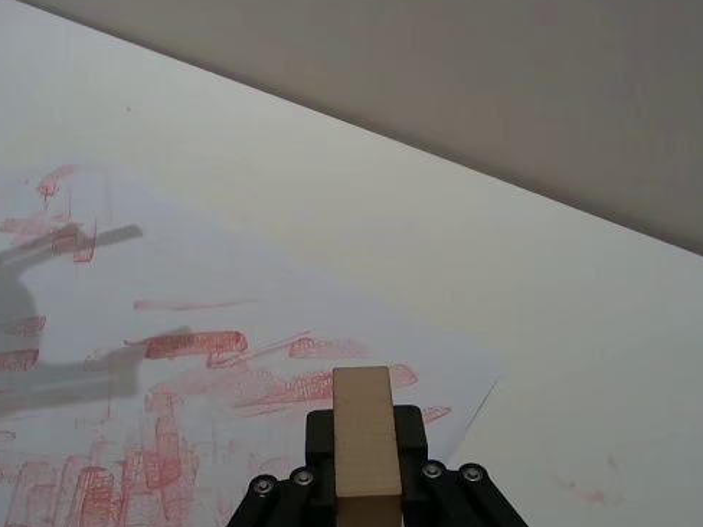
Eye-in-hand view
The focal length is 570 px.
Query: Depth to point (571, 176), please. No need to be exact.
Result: 36 cm
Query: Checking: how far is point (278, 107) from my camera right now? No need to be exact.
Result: 43 cm
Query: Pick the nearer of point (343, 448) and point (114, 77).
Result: point (343, 448)
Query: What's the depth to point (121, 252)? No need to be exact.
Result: 29 cm
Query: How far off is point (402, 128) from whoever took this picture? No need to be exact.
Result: 40 cm
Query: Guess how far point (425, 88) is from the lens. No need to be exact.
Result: 38 cm
